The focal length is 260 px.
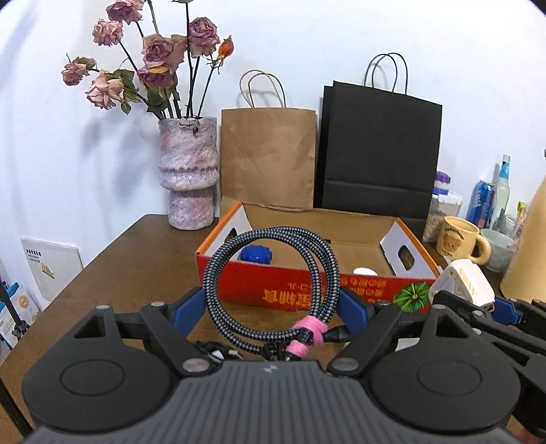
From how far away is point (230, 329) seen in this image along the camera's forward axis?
136 millimetres

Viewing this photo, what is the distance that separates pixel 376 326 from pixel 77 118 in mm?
855

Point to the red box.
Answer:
[307, 285]

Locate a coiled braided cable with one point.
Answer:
[270, 290]

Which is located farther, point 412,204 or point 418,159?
point 412,204

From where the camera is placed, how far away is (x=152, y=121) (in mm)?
562

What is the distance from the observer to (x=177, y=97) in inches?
16.32

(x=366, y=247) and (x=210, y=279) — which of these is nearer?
(x=210, y=279)

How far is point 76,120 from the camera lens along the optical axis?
549 millimetres

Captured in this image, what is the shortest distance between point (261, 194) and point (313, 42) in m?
0.386

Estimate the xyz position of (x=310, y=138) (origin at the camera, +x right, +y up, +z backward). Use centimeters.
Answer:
(8.4, 18.9, -51.7)

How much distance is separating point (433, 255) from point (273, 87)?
531mm

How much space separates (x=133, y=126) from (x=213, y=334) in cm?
57.0

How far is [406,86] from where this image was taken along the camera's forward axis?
498 millimetres

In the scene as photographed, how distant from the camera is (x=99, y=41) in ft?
1.055

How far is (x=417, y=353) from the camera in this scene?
0.190 ft

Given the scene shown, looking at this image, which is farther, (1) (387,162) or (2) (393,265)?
(1) (387,162)

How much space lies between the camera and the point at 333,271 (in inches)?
5.70

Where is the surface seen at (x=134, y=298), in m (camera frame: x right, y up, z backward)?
(-0.199, -0.104, -0.324)
